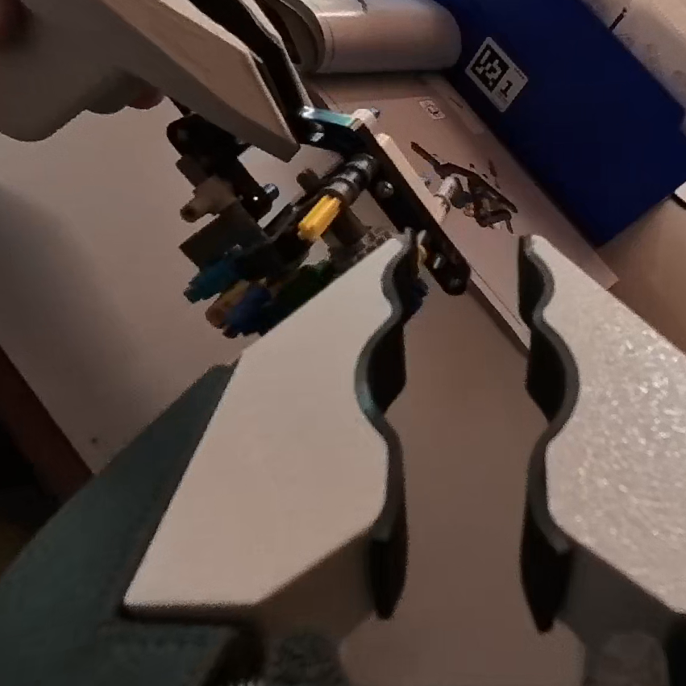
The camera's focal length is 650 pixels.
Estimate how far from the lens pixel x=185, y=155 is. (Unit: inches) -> ~6.7 inches.
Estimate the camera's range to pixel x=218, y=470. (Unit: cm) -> ~8.3 centimetres.
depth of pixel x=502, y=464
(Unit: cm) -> ~26.5 centimetres.
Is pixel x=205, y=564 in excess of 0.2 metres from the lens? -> Nope.
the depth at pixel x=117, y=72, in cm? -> ~15.9 centimetres.
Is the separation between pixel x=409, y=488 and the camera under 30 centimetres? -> Yep.
